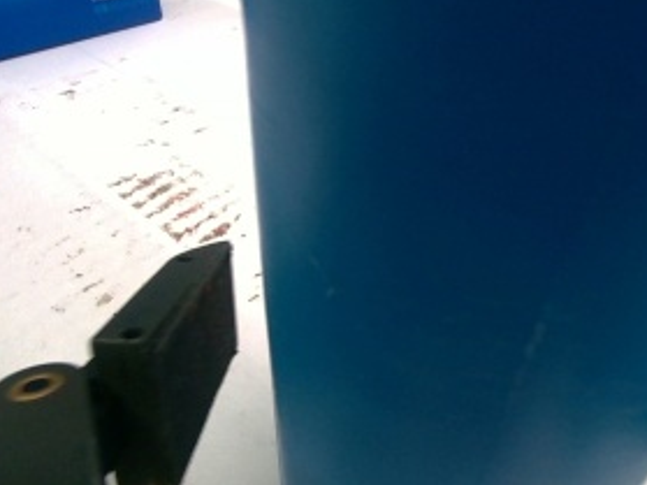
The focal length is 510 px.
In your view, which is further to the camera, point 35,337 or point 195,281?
point 35,337

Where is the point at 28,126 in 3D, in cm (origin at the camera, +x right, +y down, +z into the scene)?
(-17.0, -6.7, 30.1)

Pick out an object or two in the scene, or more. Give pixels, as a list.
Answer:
- blue bottle [511, 247]

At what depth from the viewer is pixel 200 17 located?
45.3 cm

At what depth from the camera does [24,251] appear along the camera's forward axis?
221mm

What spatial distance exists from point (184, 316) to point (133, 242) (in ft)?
0.536

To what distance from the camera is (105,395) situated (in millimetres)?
69

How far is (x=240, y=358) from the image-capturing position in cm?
18.0

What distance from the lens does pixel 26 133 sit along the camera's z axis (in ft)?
0.967

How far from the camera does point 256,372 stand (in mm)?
175

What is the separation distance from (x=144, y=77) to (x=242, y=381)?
26.1 cm

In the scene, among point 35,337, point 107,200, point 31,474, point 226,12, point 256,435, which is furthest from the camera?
point 226,12

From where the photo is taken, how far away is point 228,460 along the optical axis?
0.152 meters

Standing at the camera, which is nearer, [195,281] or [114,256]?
[195,281]

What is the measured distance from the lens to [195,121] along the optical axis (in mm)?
308

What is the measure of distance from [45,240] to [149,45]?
231 millimetres

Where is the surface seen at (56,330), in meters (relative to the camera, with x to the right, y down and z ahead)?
(-0.097, 0.032, 0.189)

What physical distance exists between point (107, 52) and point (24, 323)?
0.265m
